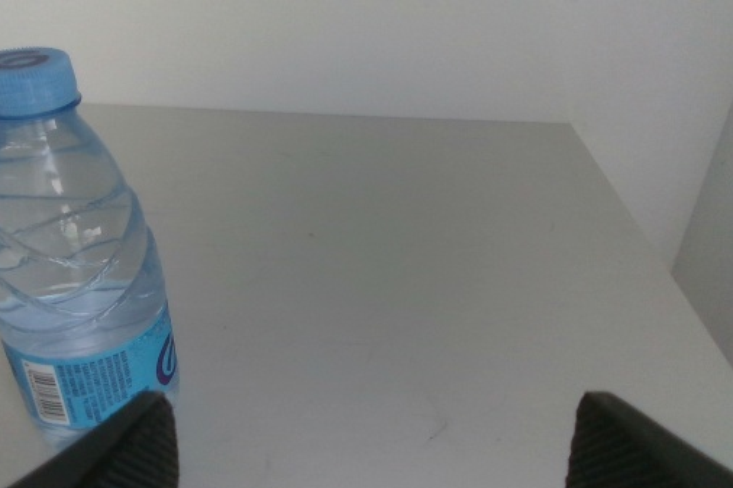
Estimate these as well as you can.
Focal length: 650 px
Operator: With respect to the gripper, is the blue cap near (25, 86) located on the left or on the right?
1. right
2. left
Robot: 2
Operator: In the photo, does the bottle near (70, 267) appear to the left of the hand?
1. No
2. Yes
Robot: 2
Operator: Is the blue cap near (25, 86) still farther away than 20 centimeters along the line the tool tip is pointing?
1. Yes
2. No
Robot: 2
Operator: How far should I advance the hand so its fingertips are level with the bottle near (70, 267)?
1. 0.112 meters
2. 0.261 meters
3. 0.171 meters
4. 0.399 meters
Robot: 1
